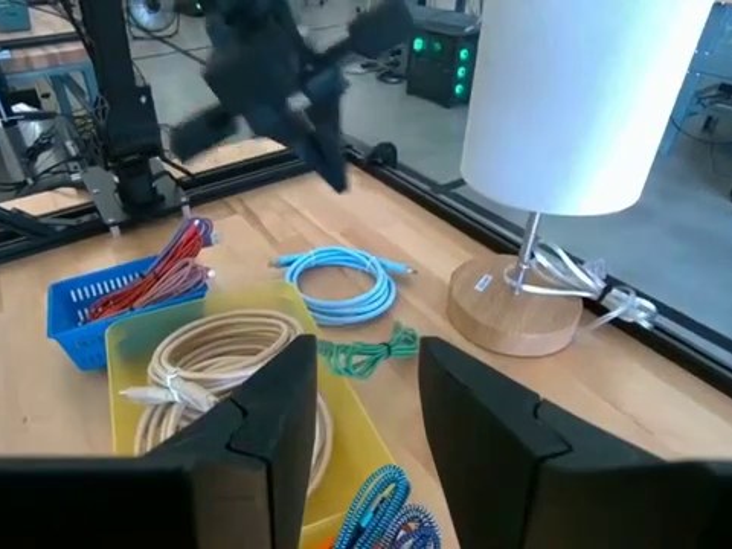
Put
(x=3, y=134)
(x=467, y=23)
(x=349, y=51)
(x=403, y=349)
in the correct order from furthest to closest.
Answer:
(x=467, y=23) → (x=3, y=134) → (x=403, y=349) → (x=349, y=51)

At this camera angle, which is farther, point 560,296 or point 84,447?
point 560,296

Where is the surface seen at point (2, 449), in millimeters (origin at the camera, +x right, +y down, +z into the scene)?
(-324, 156, 417)

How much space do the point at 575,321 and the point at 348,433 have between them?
0.28m

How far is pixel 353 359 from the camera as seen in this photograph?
0.52 meters

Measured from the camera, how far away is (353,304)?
0.56 m

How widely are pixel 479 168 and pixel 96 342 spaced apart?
0.39 metres

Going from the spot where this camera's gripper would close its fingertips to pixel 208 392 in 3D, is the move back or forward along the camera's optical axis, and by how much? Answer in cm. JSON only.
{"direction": "forward", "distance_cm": 26.5}

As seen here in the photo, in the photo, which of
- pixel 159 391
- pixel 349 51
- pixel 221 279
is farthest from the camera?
pixel 221 279

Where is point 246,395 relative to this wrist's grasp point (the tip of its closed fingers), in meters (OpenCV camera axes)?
(-0.020, 0.000, -0.035)

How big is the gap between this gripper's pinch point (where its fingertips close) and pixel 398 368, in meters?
0.41

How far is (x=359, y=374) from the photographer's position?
0.50 metres

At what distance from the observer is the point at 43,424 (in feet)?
1.44

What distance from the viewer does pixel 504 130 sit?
0.41 m

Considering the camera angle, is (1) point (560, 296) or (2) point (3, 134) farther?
(2) point (3, 134)

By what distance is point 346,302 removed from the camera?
555 millimetres

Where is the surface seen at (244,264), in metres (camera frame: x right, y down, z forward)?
(-0.160, -0.013, 0.648)

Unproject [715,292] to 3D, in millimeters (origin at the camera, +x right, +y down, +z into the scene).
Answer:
(1376, 70, 2061)

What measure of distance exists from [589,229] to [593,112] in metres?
2.22

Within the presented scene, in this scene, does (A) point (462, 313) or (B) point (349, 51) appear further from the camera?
(A) point (462, 313)

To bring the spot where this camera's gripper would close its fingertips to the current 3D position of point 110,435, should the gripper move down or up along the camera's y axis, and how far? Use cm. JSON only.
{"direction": "down", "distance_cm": 12.7}

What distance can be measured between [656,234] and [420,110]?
1894 millimetres

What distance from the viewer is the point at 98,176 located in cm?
77.7

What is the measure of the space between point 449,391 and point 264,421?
3.6cm

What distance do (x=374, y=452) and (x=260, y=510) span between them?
338 millimetres

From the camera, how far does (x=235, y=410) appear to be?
2.73 inches

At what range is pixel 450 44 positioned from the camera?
141.72 inches
